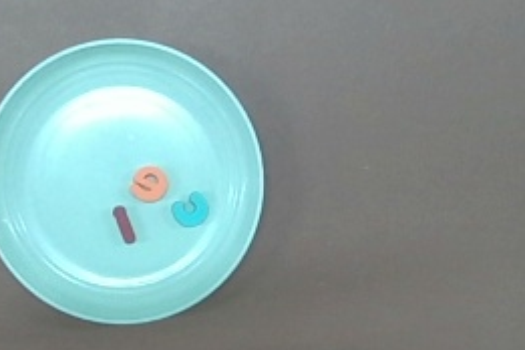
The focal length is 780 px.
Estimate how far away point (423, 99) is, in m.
0.56
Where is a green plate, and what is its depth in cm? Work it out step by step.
Pixel: (113, 250)
Edges: (120, 39), (120, 322)
Apparent size = 322 - 39 = 283 px
Real size ≈ 19.7 cm
Depth = focal length · real size / apparent size = 780 · 19.7 / 283 = 54.3 cm
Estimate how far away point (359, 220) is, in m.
0.57
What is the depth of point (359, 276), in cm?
57.7
